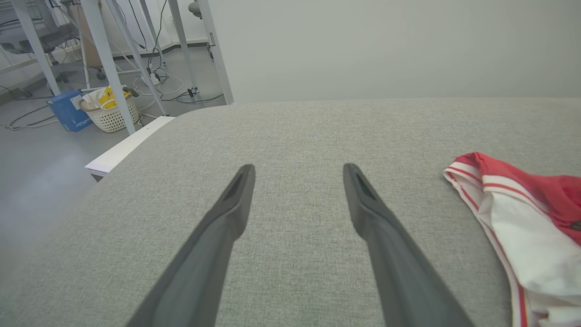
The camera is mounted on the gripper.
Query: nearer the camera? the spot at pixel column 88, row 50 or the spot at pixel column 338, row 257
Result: the spot at pixel column 338, row 257
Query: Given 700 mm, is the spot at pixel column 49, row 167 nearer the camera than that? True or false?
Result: false
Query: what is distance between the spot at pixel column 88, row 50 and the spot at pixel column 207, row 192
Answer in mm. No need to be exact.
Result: about 2811 mm
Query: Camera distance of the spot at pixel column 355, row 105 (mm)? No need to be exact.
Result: about 394 mm
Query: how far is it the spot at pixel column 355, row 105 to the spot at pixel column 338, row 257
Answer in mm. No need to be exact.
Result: about 286 mm
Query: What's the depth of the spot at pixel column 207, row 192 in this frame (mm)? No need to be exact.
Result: about 253 mm
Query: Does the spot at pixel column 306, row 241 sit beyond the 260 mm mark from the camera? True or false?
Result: false
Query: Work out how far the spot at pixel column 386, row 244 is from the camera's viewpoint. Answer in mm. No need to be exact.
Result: about 67 mm
